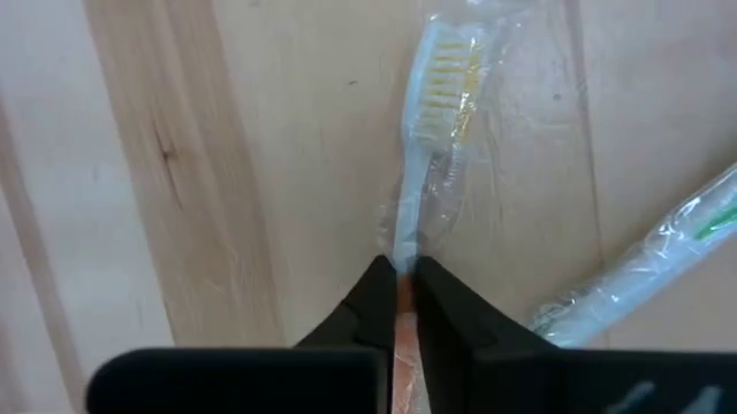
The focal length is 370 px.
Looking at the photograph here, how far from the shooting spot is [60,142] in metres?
0.089

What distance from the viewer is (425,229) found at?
0.288 feet

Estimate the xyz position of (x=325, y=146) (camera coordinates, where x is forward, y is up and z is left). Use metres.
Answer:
(0.084, 0.014, 0.010)

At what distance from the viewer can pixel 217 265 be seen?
0.303 ft

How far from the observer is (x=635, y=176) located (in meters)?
0.080

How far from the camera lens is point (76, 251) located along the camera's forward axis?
94 millimetres

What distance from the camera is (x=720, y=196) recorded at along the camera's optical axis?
0.080 meters

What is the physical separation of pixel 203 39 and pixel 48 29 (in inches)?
1.40

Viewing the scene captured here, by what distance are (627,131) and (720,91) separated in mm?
19

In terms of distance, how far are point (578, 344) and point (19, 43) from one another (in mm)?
147

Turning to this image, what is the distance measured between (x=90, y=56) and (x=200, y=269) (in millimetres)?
55

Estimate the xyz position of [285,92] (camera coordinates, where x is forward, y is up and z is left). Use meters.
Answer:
(0.082, 0.026, 0.018)

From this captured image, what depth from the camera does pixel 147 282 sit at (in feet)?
0.311

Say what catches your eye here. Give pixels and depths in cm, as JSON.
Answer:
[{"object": "plastic-wrapped toothbrush", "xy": [432, 127], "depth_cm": 8.3}]

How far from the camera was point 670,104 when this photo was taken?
7.7 cm
